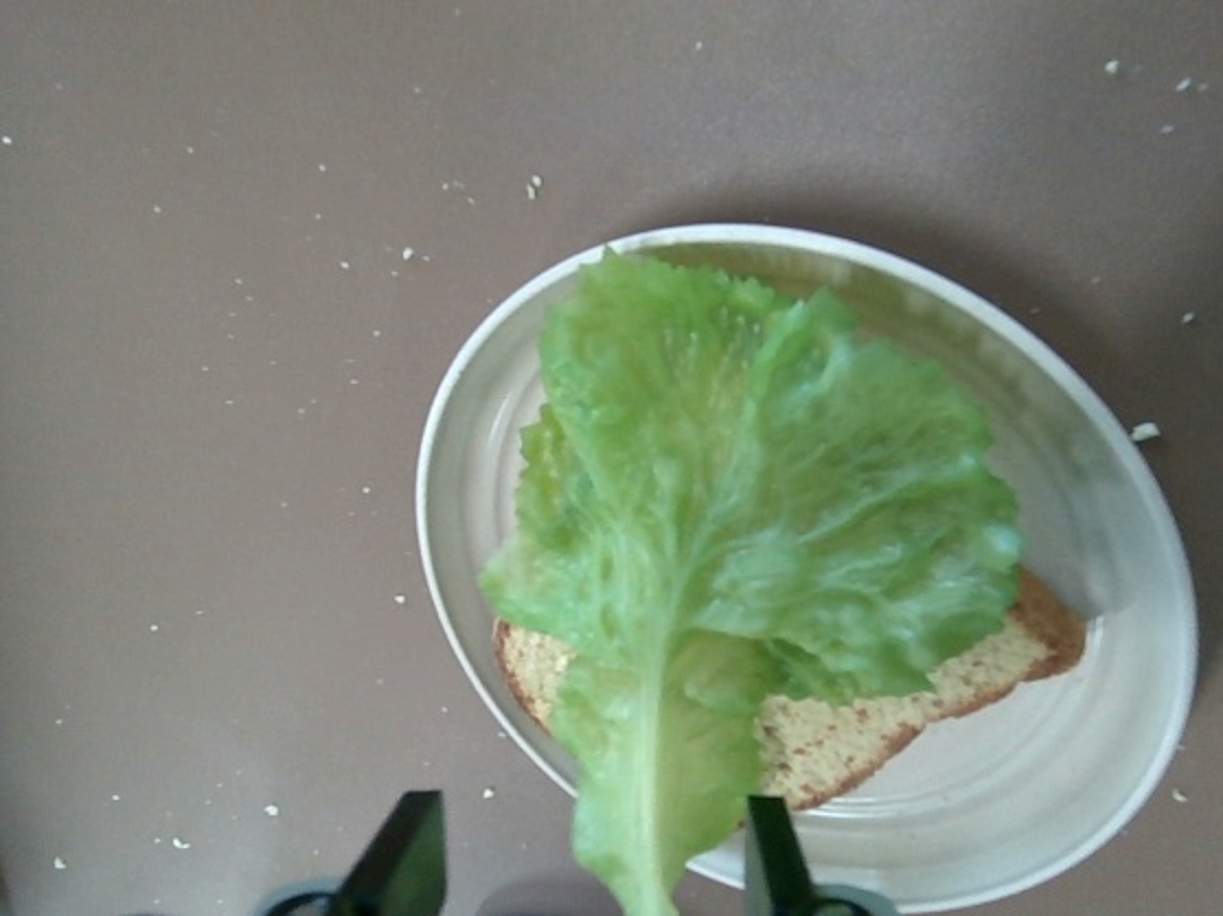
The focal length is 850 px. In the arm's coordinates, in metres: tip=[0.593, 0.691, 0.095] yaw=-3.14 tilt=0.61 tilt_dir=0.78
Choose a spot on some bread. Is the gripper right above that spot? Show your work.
Bread: pixel (820, 750)
Spot straight below the gripper: (624, 798)
Error right in the image ≈ 0.025 m
Error up in the image ≈ -0.035 m, after correcting for the viewing angle (in raw pixels, the point is above the landing spot)
Image right, in the arm's axes = (cos(yaw), sin(yaw)) = (cos(-3.14), sin(-3.14)) = (-1.000, -0.002)
Image up, in the arm's axes = (-sin(yaw), cos(yaw)) = (0.002, -1.000)
Move = error right × image right + error up × image up = 0.025 × (-1.000, -0.002) + (-0.035) × (0.002, -1.000) = (-0.025, 0.035) m
Goal = tip + move = (0.593, 0.691) + (-0.025, 0.035) = (0.568, 0.726) m
Length of the move = √((-0.025)² + 0.035²) = 0.043 m
Lined up (within 0.02 m)? 0.043 ≥ 0.02, so no
